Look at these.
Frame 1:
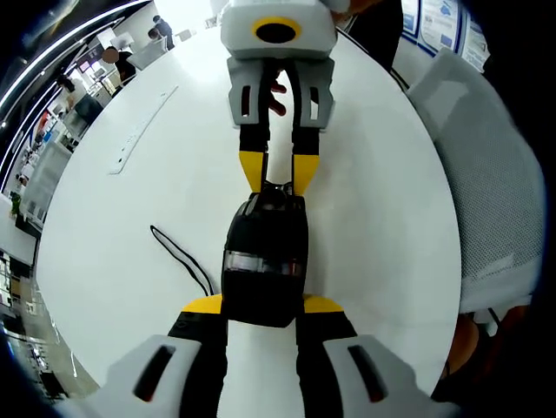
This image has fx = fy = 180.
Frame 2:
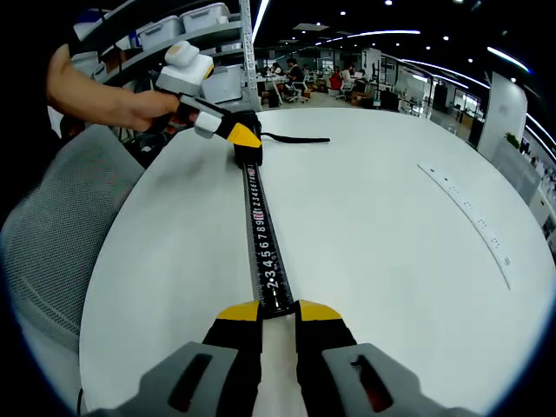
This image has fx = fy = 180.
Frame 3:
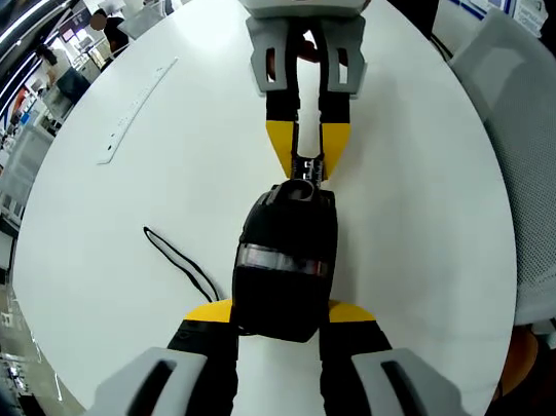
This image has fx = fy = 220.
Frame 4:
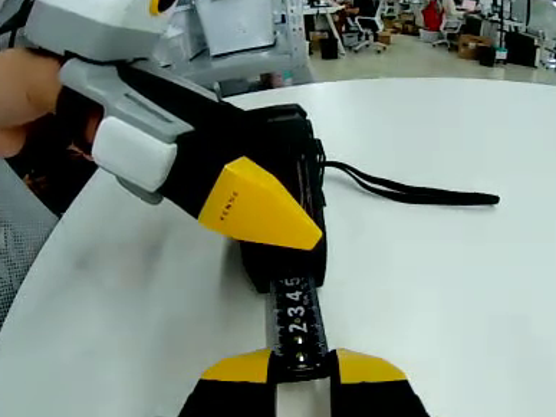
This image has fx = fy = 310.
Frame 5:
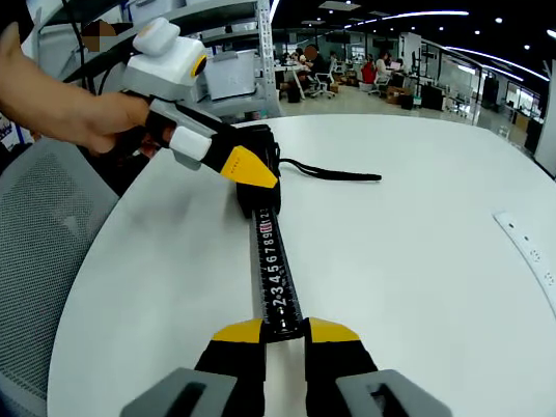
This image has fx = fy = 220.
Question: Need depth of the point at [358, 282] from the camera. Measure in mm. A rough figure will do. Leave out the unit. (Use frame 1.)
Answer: 152

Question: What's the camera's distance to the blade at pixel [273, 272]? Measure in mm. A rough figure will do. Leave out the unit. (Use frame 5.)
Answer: 139

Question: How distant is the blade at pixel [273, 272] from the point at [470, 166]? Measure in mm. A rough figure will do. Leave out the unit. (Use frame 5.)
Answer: 426

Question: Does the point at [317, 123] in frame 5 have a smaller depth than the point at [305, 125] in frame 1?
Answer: No.

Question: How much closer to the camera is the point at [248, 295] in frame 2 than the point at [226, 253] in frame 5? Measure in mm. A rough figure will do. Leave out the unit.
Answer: 60

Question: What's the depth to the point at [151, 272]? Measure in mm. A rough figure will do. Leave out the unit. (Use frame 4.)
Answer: 194

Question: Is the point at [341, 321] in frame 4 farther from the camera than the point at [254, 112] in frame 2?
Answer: No.

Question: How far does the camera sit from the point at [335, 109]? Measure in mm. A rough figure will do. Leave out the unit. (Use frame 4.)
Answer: 357

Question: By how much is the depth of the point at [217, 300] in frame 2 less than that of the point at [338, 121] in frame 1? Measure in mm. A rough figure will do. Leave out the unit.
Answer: 97

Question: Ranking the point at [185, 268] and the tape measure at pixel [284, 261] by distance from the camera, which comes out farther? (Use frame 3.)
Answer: point at [185, 268]

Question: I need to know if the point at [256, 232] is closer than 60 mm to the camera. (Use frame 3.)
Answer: No.

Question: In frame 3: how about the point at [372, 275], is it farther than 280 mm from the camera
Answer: No.

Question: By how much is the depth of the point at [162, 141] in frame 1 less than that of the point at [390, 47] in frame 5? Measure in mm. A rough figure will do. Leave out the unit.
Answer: 3772

